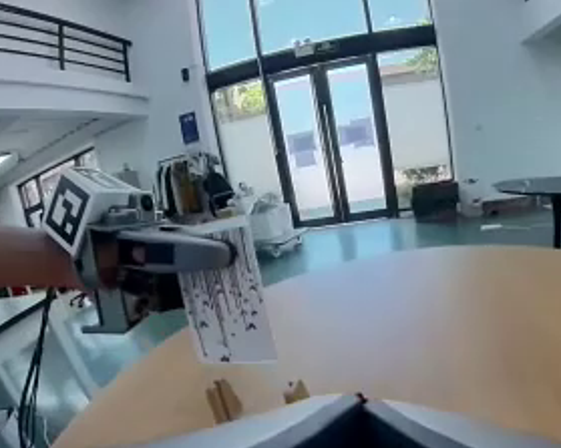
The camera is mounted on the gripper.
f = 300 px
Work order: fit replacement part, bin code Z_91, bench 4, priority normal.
1. Find the depth of the thin white printed card located at [222, 300].
0.3 m
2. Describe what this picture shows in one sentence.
A gripper holds a thin white card with a dark printed pattern above a round wooden table in a bright, high-ceilinged room with tall glass doors.
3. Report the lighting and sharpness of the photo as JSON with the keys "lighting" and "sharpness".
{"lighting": "bright daylight from the tall windows", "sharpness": "slightly soft"}
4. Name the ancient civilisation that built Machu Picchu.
The Inca
5. Along the viewing direction, how far away is the spot at [322, 15]?
3.8 m
6. How far into the scene is the spot at [286, 258], counting from the camera?
3.5 m
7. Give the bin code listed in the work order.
Z_91
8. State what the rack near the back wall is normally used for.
Hanging clothes
